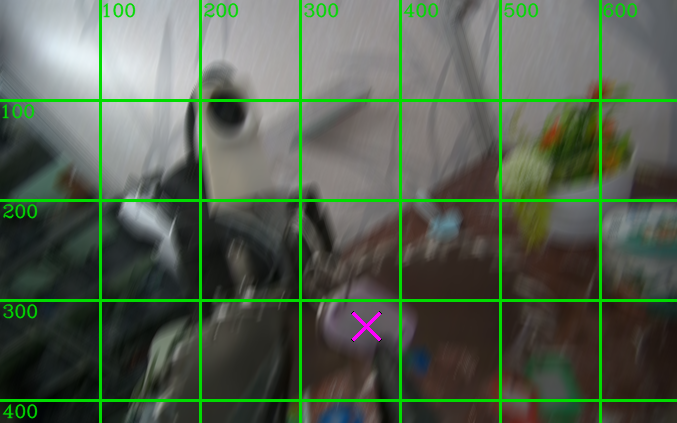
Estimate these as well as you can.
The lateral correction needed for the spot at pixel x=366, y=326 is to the right.
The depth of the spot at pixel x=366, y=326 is 8.5 cm.
